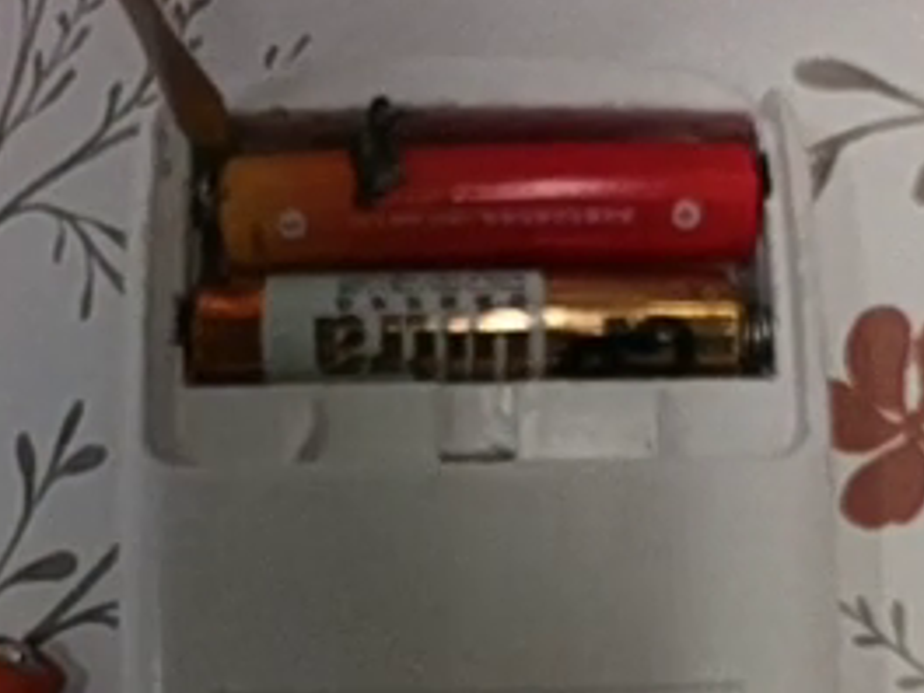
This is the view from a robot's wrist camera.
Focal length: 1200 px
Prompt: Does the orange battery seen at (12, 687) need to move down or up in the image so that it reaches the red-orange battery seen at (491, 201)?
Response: Up

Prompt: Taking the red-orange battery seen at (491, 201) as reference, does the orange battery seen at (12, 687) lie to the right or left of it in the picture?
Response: Left

